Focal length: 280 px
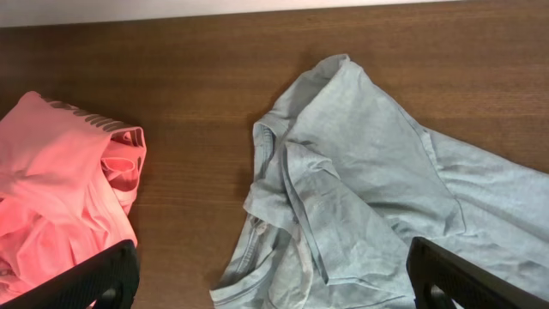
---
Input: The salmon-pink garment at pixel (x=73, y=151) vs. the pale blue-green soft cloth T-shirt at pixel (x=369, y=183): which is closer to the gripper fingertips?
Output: the pale blue-green soft cloth T-shirt
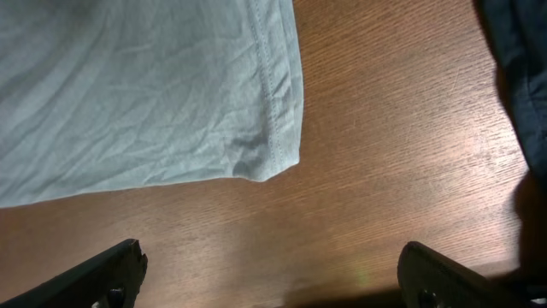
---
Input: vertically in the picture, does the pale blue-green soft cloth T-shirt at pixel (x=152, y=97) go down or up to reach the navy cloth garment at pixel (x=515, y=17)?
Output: up
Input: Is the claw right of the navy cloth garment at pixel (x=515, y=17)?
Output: no
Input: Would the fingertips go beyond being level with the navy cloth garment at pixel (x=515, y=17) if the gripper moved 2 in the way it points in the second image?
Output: no
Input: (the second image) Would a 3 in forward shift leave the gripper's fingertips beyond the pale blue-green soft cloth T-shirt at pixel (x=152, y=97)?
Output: no
